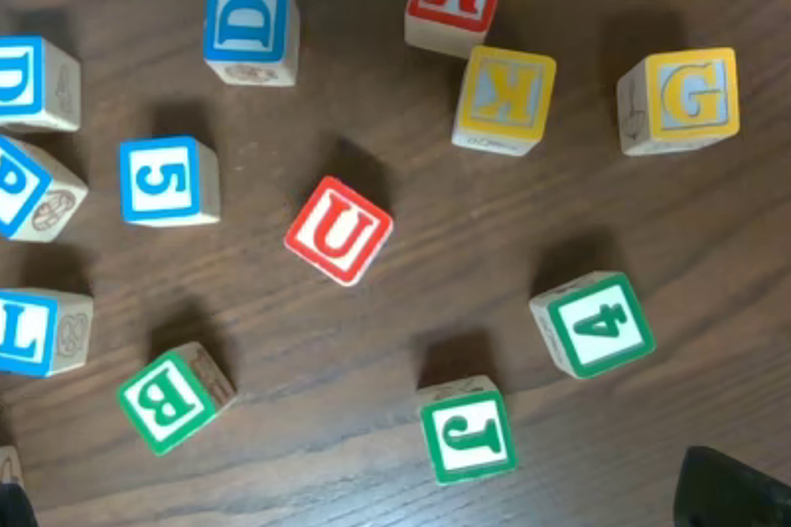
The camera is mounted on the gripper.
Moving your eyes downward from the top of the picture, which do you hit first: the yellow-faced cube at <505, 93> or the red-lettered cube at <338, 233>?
the yellow-faced cube
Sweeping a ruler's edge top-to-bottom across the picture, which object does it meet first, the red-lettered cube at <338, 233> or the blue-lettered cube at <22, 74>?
the blue-lettered cube
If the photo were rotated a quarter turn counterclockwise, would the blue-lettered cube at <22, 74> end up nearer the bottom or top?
bottom
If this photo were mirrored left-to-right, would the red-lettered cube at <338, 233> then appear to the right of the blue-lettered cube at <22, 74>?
no
